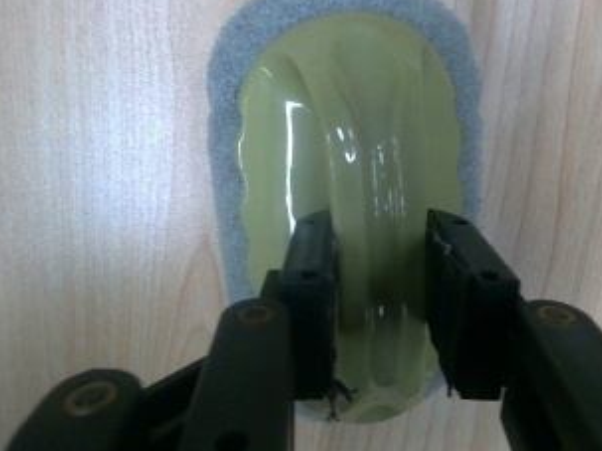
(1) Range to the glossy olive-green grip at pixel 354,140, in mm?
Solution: 87 mm
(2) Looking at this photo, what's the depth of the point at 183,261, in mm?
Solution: 150 mm
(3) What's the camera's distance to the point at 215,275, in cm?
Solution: 15.2 cm
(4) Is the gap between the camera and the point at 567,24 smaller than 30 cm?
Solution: yes
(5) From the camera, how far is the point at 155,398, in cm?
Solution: 6.5 cm
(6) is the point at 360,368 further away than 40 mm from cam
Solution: yes
